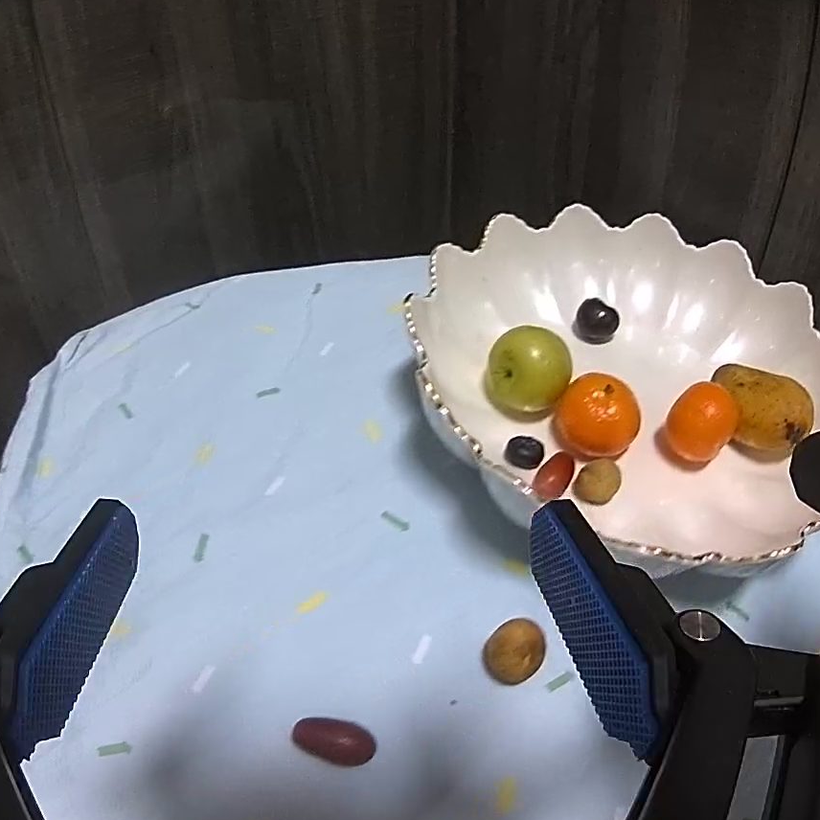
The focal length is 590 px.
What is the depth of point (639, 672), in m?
0.065
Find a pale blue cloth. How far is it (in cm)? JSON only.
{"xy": [316, 535], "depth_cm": 28.2}
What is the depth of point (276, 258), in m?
0.582
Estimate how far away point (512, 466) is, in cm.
29.6
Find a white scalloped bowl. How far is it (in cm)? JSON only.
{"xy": [694, 309], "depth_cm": 36.2}
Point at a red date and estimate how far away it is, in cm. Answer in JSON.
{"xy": [342, 742], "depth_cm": 19.0}
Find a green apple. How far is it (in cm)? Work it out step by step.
Location: (529, 370)
Edges: (520, 415), (537, 327)
Span in pixels = √((537 - 520)² + (415 - 327)²) = 90 px
Real span ≈ 5.0 cm
Depth = focal length · real span / span in pixels = 590 · 5.0 / 90 = 32.8 cm
